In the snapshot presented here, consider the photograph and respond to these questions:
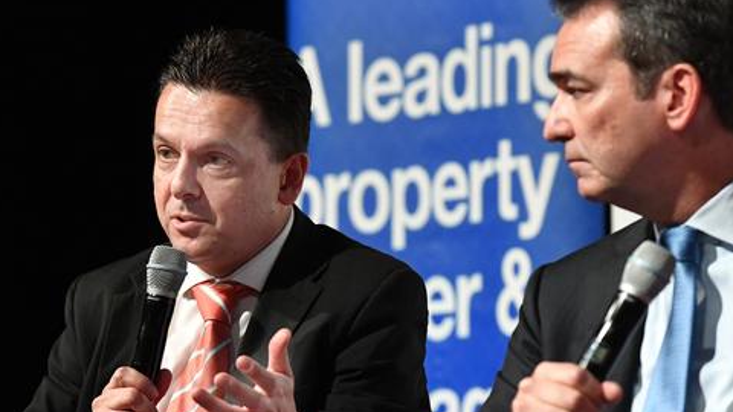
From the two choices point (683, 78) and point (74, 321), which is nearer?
point (683, 78)

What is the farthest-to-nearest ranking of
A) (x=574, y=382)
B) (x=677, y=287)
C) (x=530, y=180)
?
(x=530, y=180)
(x=677, y=287)
(x=574, y=382)

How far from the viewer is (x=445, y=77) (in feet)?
30.0

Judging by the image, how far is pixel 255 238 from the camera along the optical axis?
5.85 metres

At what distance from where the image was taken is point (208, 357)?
566cm

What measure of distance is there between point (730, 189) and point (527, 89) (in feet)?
12.6

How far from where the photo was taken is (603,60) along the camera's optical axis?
4965 mm

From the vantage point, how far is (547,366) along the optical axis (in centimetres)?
422

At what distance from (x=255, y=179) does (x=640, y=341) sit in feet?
3.42

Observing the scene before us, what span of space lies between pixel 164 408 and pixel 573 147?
111 centimetres

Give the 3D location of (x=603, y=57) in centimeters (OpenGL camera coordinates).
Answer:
(37, 23, -497)

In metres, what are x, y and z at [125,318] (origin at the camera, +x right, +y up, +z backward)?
(-0.45, -0.21, -5.97)

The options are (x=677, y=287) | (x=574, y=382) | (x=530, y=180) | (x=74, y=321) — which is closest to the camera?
(x=574, y=382)

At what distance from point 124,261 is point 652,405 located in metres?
1.71

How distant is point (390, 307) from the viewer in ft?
18.8

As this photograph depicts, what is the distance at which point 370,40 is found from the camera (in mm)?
9471

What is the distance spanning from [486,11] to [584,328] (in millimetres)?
3964

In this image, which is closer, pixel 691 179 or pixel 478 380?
pixel 691 179

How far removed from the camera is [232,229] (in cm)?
577

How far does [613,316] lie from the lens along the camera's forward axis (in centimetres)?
414

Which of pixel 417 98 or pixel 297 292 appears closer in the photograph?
pixel 297 292

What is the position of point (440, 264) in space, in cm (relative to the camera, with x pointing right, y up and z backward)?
(21, -16, -902)

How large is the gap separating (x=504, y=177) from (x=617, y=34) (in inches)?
151
